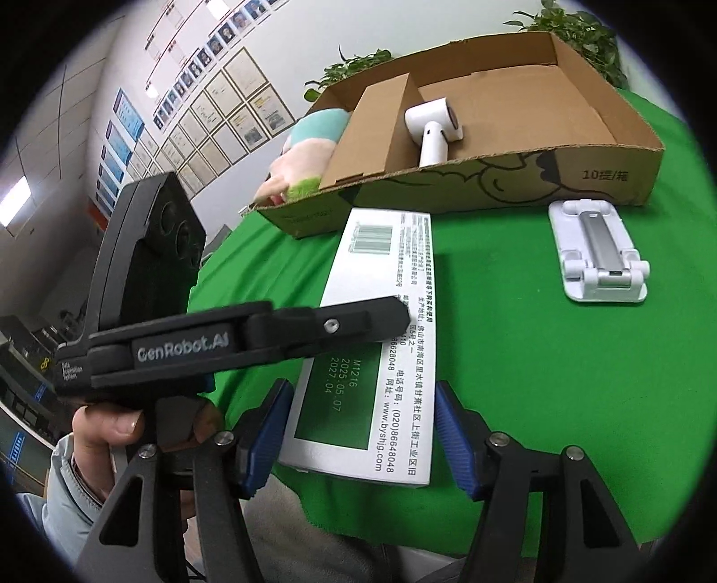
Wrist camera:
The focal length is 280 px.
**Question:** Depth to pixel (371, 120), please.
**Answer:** About 27.0cm.

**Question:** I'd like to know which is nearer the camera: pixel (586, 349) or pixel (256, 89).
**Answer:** Pixel (586, 349).

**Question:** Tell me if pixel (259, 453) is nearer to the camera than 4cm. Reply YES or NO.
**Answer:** NO.

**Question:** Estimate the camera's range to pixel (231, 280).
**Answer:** About 36.6cm.

